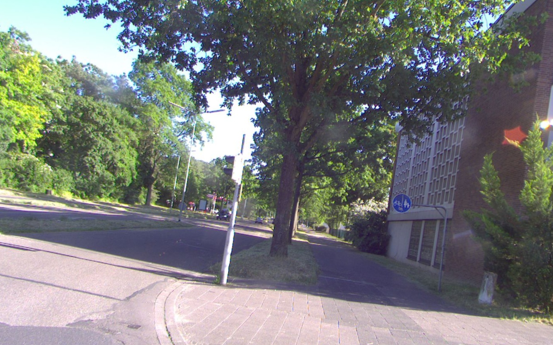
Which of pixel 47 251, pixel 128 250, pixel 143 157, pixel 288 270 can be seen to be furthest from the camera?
pixel 143 157

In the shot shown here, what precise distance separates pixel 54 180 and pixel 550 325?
1966 inches

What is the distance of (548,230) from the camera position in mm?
9283

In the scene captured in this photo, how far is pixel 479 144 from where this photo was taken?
16.7 m

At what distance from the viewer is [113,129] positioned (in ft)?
174

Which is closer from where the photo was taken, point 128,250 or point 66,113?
point 128,250

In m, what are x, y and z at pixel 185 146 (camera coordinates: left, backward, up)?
(15.56, -72.72, 4.17)

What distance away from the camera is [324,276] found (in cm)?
1307

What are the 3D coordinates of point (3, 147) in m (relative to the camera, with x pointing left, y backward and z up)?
(30.41, -48.14, 2.59)

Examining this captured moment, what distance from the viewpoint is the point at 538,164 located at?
942 centimetres

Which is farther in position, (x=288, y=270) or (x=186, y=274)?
(x=288, y=270)

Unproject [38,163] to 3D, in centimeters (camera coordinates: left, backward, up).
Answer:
(2446, -4420, 76)

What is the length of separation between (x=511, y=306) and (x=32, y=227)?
570 inches

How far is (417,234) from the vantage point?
79.6 feet

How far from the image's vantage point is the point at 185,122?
74127mm

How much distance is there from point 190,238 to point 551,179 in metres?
17.0

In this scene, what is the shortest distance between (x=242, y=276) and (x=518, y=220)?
23.8 feet

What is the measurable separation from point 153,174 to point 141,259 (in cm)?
5763

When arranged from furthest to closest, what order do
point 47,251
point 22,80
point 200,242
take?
point 22,80, point 200,242, point 47,251

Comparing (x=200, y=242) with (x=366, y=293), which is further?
(x=200, y=242)

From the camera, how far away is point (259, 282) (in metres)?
10.4

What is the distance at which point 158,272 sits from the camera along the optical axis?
9983 mm

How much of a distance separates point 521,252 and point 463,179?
8447mm
